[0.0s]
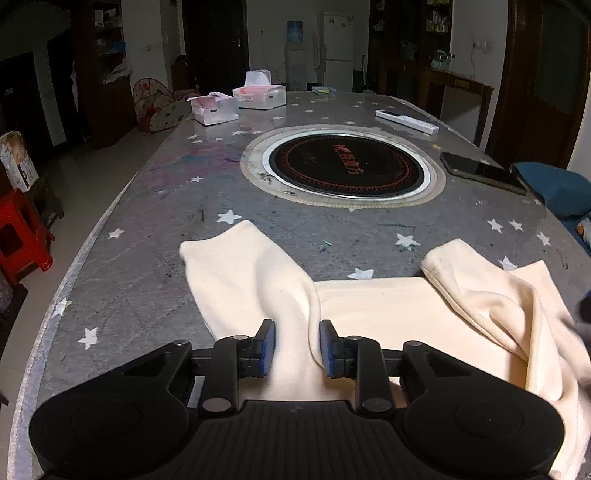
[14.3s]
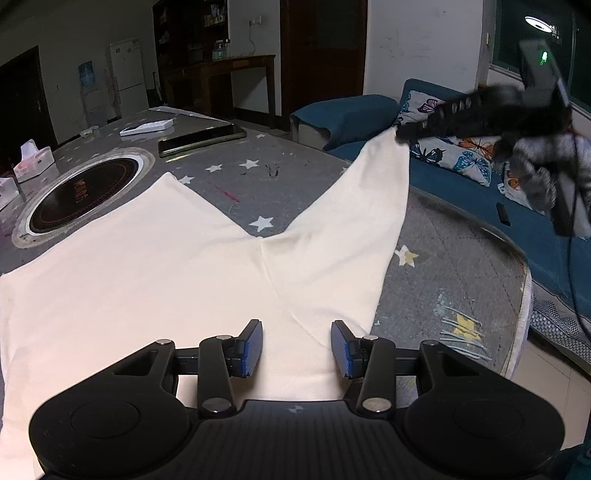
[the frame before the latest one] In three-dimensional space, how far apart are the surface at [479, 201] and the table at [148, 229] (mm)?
424 millimetres
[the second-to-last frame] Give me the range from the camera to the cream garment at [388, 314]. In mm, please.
183 millimetres
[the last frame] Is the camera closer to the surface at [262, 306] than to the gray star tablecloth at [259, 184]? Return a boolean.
True
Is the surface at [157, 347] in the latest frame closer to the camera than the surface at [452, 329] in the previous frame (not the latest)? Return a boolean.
True
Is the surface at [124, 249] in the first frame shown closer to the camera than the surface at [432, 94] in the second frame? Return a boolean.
True
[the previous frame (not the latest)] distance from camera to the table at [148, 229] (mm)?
274 millimetres
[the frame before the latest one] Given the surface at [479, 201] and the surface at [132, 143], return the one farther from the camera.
The surface at [132, 143]
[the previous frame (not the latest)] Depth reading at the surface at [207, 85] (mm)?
3721 millimetres
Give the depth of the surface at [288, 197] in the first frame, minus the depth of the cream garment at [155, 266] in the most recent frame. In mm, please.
94 millimetres
